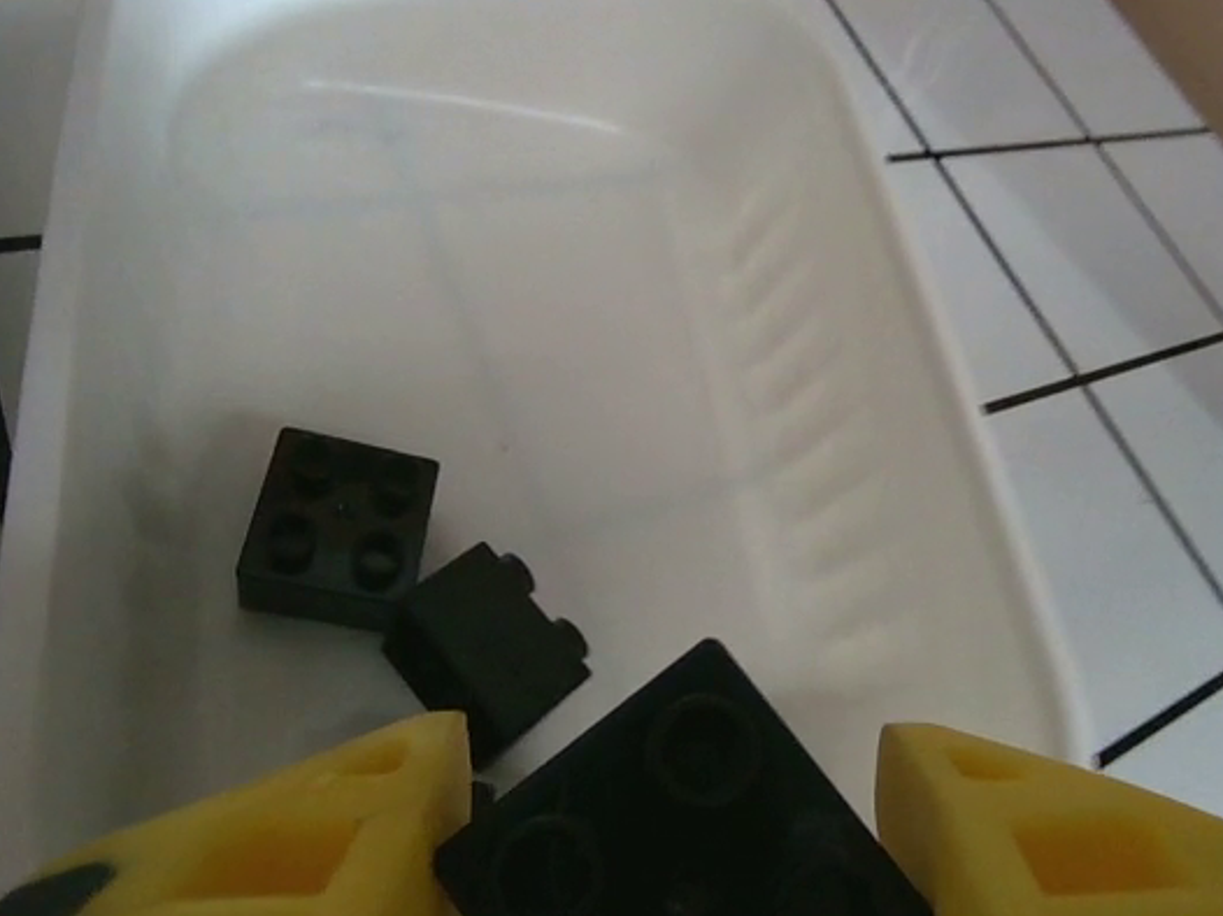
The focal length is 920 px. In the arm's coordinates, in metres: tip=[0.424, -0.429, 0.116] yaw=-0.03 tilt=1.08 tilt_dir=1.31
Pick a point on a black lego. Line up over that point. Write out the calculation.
Black lego: pixel (694, 814)
Going straight down, the gripper lands at: (667, 770)
Gap right in the image ≈ -0.003 m
Gap up in the image ≈ -0.006 m
Image right, in the arm's axes = (cos(yaw), sin(yaw)) = (cos(-0.03), sin(-0.03)) = (1.000, -0.030)
Image up, in the arm's axes = (-sin(yaw), cos(yaw)) = (0.030, 1.000)
Move = gap right × image right + gap up × image up = -0.003 × (1.000, -0.030) + (-0.006) × (0.030, 1.000) = (-0.003, -0.006) m
New position = tip + move = (0.424, -0.429) + (-0.003, -0.006) = (0.421, -0.435) m
Length of the move = √((-0.003)² + (-0.006)²) = 0.007 m
Lined up before moving (within 0.02 m)? 0.007 < 0.02, so yes
